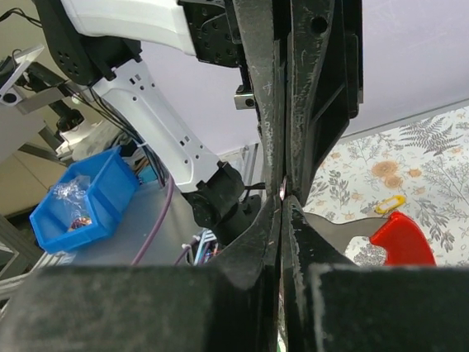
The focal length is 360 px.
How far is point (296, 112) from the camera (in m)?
0.156
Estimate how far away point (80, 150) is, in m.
1.046
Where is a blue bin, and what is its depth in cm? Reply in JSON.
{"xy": [111, 190], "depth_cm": 83.2}
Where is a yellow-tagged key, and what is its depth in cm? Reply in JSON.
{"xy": [393, 202], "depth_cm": 56.0}
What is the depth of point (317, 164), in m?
0.178
